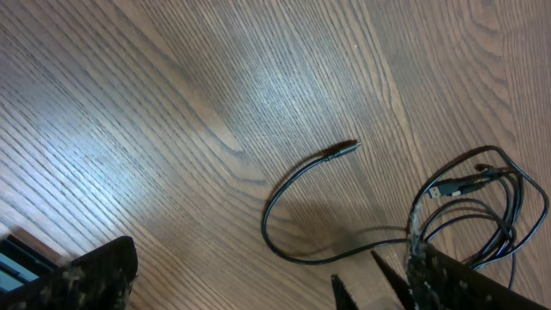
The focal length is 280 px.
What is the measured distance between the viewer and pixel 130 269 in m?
0.092

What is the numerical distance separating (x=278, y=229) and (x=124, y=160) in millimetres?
167

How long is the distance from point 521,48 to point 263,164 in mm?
304

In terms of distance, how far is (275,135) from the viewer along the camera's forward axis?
0.265 meters

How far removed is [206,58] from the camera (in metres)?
0.226

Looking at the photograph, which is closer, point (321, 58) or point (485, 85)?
point (321, 58)

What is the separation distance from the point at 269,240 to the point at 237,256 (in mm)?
39

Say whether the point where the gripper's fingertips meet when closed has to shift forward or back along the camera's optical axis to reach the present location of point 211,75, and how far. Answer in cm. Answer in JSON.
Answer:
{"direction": "forward", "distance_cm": 13.6}

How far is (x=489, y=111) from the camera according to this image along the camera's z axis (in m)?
0.319

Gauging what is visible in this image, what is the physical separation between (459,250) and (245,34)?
409 millimetres

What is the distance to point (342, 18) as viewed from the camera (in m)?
0.241

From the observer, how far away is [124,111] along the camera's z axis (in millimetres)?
225

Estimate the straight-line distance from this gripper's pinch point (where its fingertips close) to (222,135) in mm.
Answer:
172

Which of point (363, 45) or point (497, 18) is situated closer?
point (363, 45)

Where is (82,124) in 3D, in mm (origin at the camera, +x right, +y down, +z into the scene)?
(-155, -25, 221)

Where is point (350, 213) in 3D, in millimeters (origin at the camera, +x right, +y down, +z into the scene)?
(86, 66, 322)

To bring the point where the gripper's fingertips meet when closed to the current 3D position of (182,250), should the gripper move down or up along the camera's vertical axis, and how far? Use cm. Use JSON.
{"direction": "down", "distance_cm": 6.3}

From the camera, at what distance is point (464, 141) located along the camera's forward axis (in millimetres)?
326

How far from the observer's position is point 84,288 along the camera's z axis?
0.070 metres

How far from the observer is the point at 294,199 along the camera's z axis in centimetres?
29.6

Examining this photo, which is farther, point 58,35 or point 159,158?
point 159,158

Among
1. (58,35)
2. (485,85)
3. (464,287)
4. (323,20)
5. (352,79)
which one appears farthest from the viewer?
(485,85)

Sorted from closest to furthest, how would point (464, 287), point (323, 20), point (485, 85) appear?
1. point (464, 287)
2. point (323, 20)
3. point (485, 85)

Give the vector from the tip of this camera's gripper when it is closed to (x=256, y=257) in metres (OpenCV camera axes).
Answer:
(-0.022, 0.079, 0.217)

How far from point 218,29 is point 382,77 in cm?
15.9

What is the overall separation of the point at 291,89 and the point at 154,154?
5.26 inches

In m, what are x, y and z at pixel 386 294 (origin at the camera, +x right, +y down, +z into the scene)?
(0.155, 0.197, 0.393)
